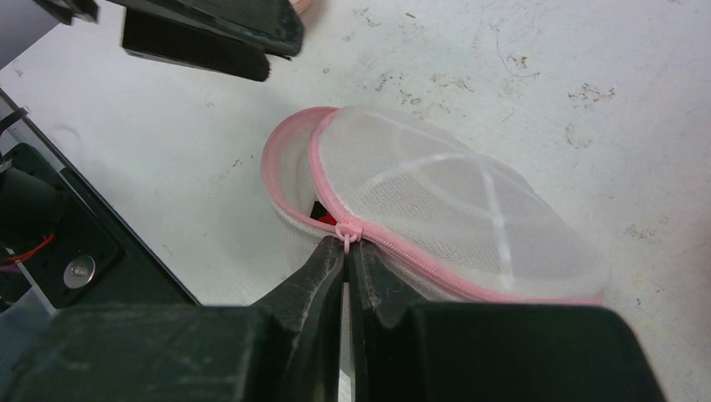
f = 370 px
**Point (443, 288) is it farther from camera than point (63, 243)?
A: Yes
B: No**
B

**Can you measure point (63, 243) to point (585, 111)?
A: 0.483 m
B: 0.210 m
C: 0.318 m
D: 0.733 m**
A

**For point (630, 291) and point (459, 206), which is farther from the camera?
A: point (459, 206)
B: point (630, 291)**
B

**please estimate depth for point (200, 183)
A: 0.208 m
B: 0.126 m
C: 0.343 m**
C

